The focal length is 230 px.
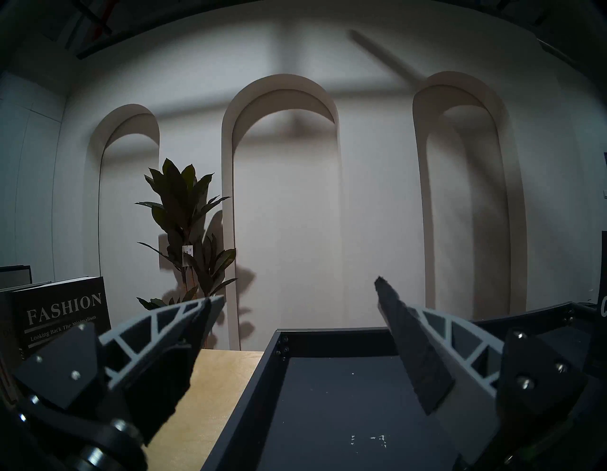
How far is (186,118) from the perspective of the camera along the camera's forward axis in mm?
1542

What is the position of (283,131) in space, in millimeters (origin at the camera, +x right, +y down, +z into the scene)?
(-125, -782, 1680)

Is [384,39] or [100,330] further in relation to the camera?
[384,39]

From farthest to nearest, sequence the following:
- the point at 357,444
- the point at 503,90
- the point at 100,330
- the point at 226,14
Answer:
the point at 226,14
the point at 503,90
the point at 100,330
the point at 357,444

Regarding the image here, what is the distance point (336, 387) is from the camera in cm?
33.3

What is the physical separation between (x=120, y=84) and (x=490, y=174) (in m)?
3.072

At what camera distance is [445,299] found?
1566mm

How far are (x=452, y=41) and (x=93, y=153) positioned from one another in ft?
10.065

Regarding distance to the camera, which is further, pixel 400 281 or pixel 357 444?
pixel 400 281

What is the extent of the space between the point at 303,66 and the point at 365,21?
2.101 feet

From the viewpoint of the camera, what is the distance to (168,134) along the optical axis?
1550 mm

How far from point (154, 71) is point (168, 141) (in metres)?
0.679

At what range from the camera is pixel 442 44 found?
1.398 meters

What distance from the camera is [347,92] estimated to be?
4.772 ft

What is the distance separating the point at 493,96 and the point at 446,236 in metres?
1.129

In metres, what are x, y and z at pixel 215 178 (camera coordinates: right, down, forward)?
(-0.571, -0.390, 1.517)

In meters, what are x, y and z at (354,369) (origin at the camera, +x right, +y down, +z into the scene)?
(0.093, 0.228, 0.379)

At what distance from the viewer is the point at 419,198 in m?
1.405

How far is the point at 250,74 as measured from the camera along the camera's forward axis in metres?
1.513

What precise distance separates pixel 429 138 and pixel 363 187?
2.334 ft

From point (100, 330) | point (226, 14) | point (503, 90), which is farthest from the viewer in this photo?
point (226, 14)

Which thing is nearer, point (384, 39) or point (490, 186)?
point (384, 39)

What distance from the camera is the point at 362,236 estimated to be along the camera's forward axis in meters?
1.435
